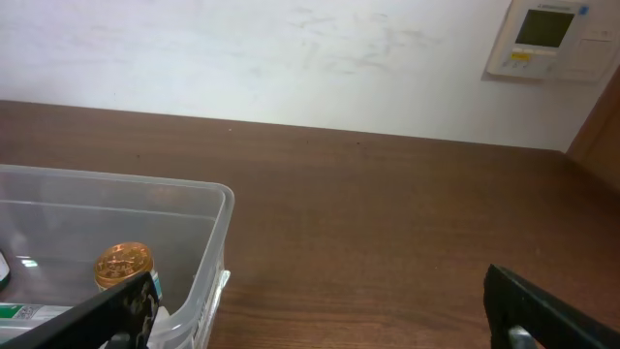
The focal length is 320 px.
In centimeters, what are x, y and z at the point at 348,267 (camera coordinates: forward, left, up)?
(33.1, -4.3, -9.9)

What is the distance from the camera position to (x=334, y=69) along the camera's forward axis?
0.57m

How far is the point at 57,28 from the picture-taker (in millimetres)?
531

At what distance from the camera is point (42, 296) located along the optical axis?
0.27 metres

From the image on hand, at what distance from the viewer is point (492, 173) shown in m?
0.54

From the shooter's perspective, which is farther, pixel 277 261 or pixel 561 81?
pixel 561 81

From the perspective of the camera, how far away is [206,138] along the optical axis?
54.5cm

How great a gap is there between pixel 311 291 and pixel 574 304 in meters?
0.27

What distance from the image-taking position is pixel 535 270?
1.161 ft

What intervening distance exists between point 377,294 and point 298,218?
130 mm

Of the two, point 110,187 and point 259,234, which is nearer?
point 110,187

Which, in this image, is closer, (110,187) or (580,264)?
(110,187)

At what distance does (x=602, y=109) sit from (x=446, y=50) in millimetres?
331

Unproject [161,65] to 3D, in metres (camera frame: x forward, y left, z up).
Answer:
(0.562, 0.262, 0.194)

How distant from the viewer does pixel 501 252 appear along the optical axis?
0.38 metres

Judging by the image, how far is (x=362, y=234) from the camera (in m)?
0.38

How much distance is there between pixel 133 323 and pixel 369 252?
300 mm
